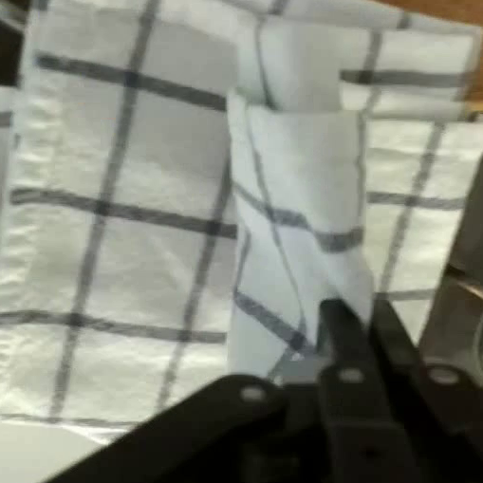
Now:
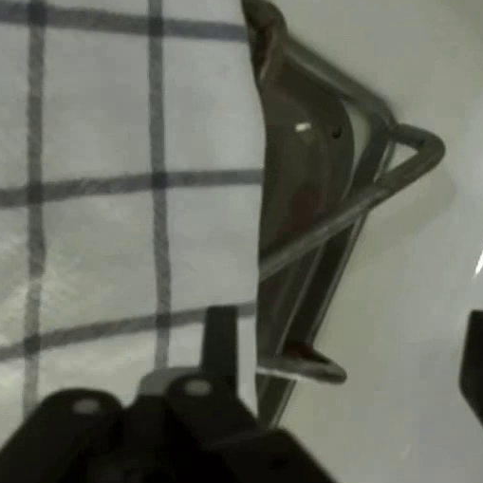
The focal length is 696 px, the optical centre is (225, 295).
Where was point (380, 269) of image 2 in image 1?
out of view
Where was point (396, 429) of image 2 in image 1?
out of view
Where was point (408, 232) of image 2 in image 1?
out of view
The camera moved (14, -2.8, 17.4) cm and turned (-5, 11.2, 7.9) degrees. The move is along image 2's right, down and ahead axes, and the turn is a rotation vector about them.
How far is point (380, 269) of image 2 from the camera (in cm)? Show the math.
Same point in image 1: out of view, so can't triangulate
Depth ≈ 32.1 cm
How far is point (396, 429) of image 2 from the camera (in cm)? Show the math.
Same point in image 1: out of view, so can't triangulate
Depth ≈ 36.6 cm
